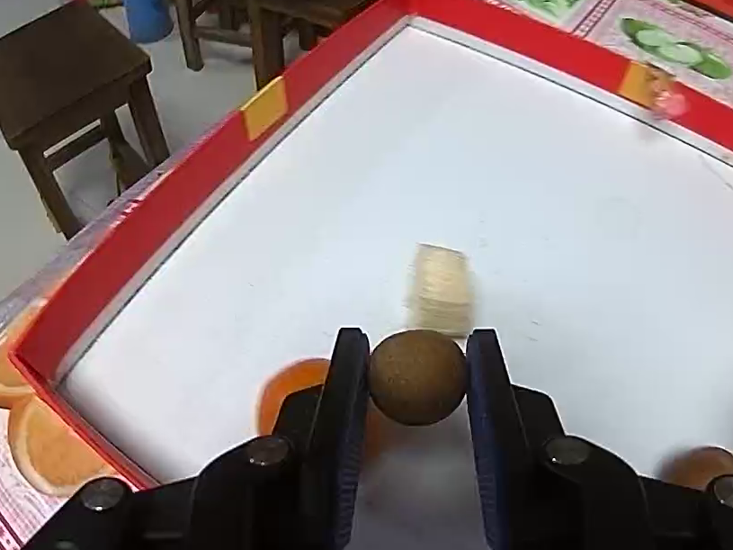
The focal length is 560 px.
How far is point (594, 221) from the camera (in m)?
0.21
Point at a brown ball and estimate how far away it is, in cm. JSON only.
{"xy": [415, 370], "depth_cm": 10.7}
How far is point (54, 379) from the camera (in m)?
0.14
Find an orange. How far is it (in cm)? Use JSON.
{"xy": [55, 459], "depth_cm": 12.5}
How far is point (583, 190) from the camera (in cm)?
21.7
